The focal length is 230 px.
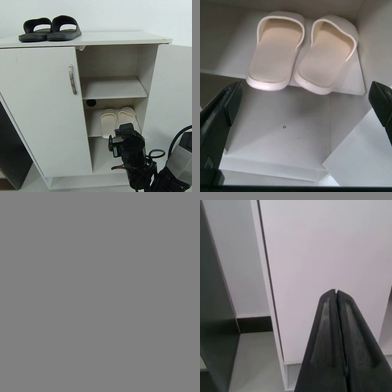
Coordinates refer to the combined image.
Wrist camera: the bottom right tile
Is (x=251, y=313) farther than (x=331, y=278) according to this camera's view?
Yes

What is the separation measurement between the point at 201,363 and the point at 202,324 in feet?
0.32

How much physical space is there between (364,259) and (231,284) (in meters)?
0.47

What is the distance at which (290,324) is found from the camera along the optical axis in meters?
0.51

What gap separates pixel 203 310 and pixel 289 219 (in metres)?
0.33

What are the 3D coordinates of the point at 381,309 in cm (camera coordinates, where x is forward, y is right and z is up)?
(48.8, 18.7, -2.9)

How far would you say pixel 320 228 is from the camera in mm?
381

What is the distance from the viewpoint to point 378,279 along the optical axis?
444 millimetres

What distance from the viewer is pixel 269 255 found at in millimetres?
406

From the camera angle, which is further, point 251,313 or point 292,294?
point 251,313

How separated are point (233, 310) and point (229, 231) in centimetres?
26.5

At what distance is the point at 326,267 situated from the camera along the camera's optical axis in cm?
42.5

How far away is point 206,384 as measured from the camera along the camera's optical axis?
23.98 inches

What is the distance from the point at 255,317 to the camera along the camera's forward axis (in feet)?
2.70

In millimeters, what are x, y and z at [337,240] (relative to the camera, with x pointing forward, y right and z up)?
(393, 72, 95)

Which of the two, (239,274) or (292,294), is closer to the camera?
(292,294)

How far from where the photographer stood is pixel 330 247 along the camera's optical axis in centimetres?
40.1
